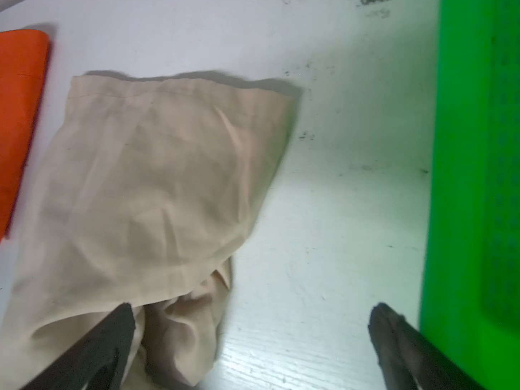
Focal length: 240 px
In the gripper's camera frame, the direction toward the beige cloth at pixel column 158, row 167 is up.
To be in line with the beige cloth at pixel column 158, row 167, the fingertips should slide 3 in left.
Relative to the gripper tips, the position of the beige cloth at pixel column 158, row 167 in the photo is higher.
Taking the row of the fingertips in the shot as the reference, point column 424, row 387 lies below it.
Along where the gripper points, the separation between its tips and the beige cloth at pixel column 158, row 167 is 4 in.
